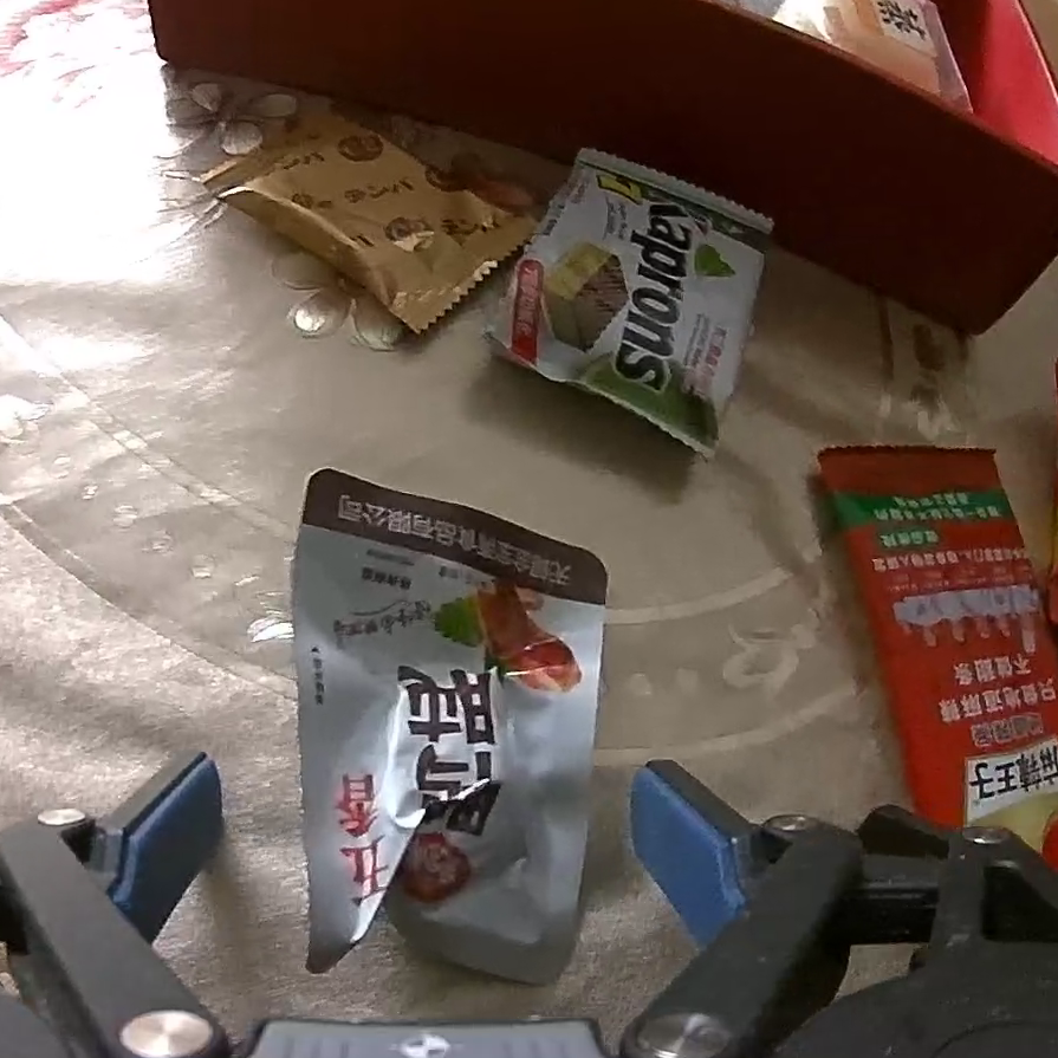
Operator: Does nudging the green-and-white wafer pack on its right side, as the camera sees it, move it closer or farther, relative to the crumpled silver pouch?
Robot: closer
Operator: If the brown sachet @ (382,211) were nudged slightly rightward in the image, would it get farther sideways from the green-and-white wafer pack?
Robot: no
Operator: After turning the picture upside down, would the crumpled silver pouch end up nearer the top edge than the brown sachet @ (382,211)?
Robot: yes
